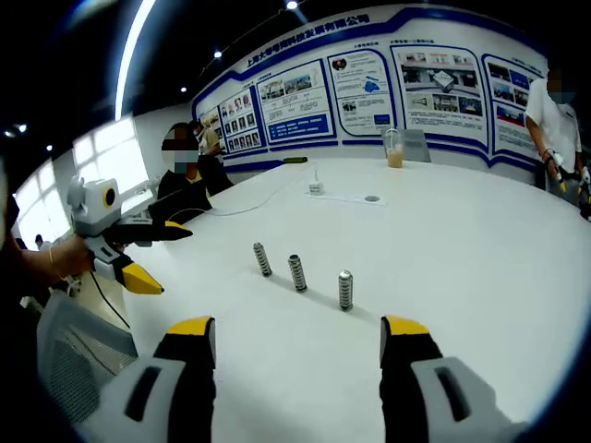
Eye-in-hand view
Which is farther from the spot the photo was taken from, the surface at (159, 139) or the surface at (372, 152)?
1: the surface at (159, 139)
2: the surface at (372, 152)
1
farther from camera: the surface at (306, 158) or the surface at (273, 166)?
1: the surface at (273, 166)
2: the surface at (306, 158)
1
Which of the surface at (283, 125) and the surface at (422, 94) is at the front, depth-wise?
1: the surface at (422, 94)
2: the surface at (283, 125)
1
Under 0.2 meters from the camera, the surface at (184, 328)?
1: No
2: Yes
2
